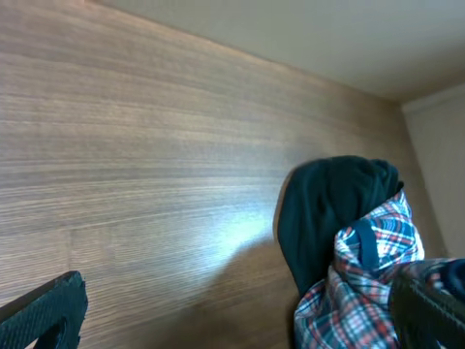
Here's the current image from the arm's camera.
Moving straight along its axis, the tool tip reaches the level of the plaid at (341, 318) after 7.7 in.
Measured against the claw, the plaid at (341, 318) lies right.
